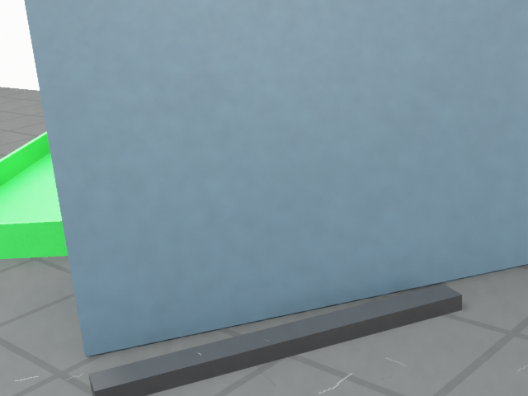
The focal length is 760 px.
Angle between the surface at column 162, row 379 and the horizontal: 90 degrees
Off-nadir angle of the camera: 73 degrees
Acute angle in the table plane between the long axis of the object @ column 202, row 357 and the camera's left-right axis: 21 degrees
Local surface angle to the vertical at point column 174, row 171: 0 degrees
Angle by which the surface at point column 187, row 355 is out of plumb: 90 degrees
